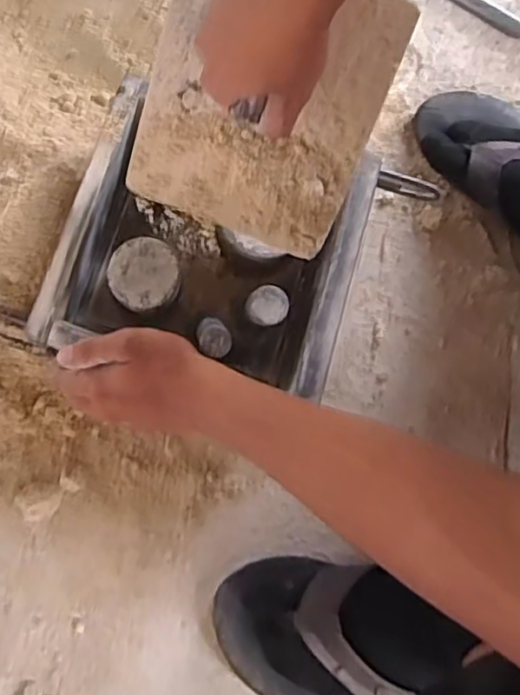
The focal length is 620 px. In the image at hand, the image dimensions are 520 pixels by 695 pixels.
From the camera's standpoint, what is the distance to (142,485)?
0.619m

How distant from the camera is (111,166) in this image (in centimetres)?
50.7

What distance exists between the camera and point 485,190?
2.049ft

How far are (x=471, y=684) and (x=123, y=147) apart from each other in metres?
0.418

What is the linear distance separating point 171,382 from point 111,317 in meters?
0.166

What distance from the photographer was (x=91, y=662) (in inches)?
24.21

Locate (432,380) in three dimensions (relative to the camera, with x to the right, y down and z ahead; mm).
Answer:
(165, 20, 658)

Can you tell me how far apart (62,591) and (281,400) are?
31.8 cm

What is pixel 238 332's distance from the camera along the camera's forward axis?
1.996 feet

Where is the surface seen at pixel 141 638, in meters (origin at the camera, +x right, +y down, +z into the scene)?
(-0.107, 0.235, 0.618)

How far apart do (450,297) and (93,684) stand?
47.3 centimetres

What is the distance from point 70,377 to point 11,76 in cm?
33.3

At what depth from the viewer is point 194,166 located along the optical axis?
1.547 feet

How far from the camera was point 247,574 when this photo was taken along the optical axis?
2.059 feet

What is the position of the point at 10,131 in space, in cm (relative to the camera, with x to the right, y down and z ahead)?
(-23.8, -20.5, 54.3)

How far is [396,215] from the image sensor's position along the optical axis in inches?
25.90

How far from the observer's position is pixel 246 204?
0.478m

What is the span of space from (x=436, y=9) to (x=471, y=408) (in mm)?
441
